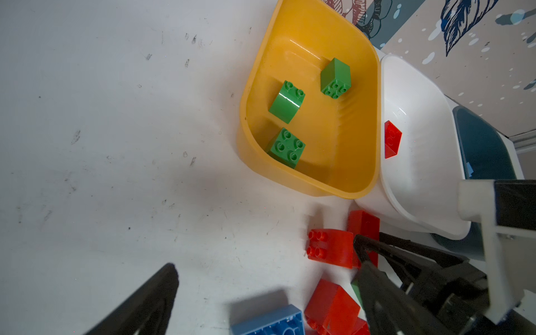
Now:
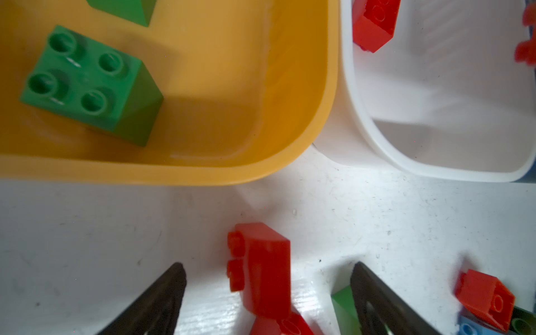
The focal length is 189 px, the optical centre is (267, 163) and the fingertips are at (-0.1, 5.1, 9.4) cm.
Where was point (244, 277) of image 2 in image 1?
[327, 251]
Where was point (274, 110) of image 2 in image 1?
[339, 175]
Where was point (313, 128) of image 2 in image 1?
[369, 188]
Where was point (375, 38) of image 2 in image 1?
[388, 152]
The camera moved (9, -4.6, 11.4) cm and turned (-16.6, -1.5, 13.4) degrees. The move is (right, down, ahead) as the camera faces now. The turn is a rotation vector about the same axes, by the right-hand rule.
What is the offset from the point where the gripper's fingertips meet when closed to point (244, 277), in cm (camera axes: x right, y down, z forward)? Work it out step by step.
In image 1: (327, 251)
Lens distortion: small
Corrected for the turn = (327, 251) rotated by (16.6, 1.5, -13.4) degrees = (339, 176)
Parallax in y = 176 - 277 = -101 px
Pixels from centre = 176 - 163 = 13 px
Depth = (focal length × move down - pixels from centre × move ahead) / parallax = (189 × (-4.6) - 13 × 11.4) / (-101) = (-869.4 - 148.2) / (-101) = -1017.6 / (-101) = 10.1 cm
Right of the camera ≈ -1.2 cm
Down from the camera ≈ 5.7 cm
Offset = (right, down, depth) - fingertips = (-1.2, 5.7, 10.1) - (-0.1, 5.1, 9.4) = (-1.1, 0.6, 0.7) cm
Would closing now pinch that exact spot? yes
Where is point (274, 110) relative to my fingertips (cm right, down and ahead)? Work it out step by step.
In image 1: (339, 175)
Lens distortion: small
Corrected for the turn = (339, 175) rotated by (16.6, 1.5, -13.4) degrees = (342, 101)
Parallax in x = 342 - 274 = 68 px
Pixels from centre = 342 - 267 = 75 px
Depth = (focal length × move right - pixels from centre × move ahead) / parallax = (189 × 9 - 75 × 11.4) / 68 = (1701 - 855) / 68 = 846 / 68 = 12.4 cm
Right of the camera ≈ 0.5 cm
Down from the camera ≈ -3.3 cm
Offset = (right, down, depth) - fingertips = (0.5, -3.3, 12.4) - (-0.1, 5.1, 9.4) = (0.6, -8.4, 3.0) cm
Would closing now pinch that exact spot? no
